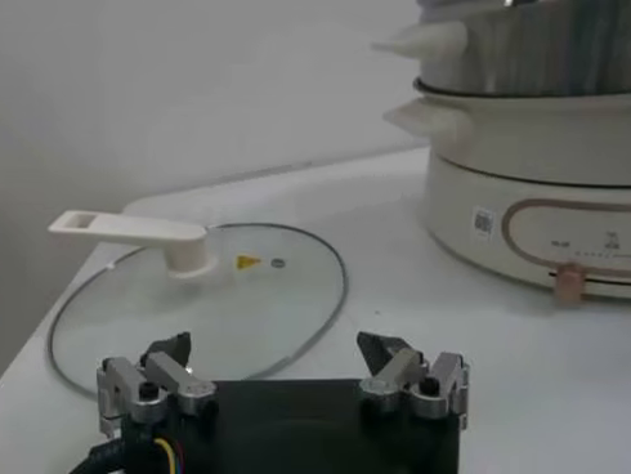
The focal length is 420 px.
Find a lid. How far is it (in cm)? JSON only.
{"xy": [259, 307], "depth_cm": 37.1}
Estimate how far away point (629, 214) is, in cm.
25.3
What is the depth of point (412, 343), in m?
0.301
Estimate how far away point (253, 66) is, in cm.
64.4
